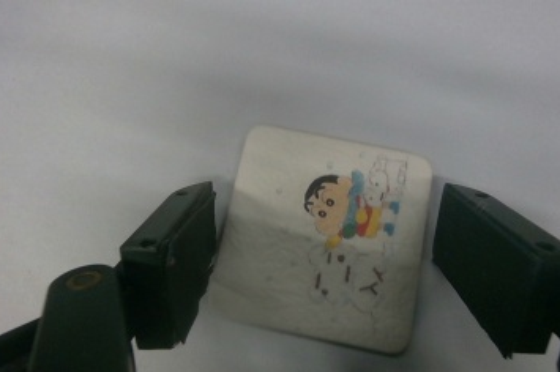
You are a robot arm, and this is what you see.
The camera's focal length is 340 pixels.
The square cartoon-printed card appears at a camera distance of 100 mm.
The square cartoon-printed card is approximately 58 mm in width.
